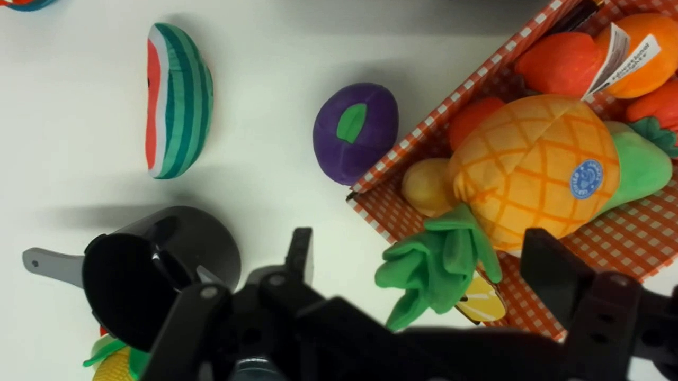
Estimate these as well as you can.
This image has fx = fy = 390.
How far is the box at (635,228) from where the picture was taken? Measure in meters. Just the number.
0.272
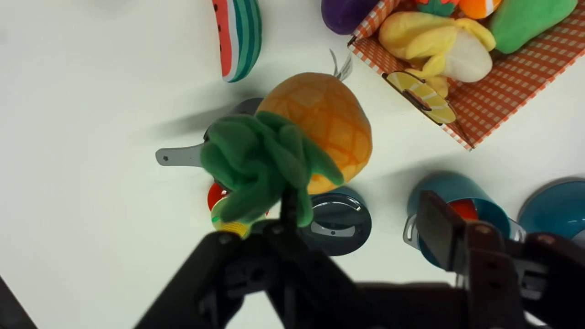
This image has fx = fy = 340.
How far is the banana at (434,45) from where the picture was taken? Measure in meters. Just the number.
0.358
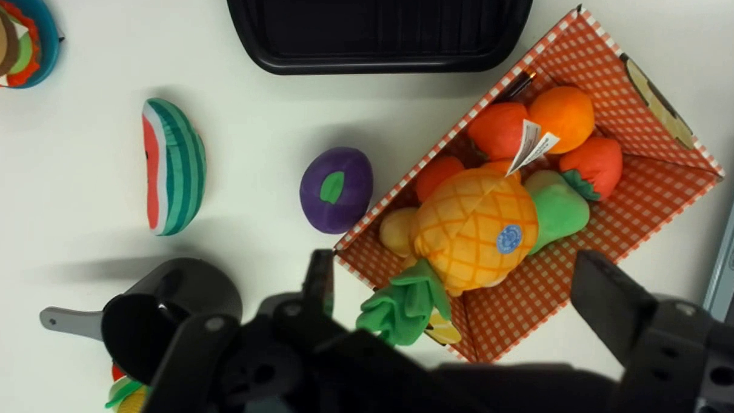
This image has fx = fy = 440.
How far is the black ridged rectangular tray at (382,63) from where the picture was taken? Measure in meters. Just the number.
0.389
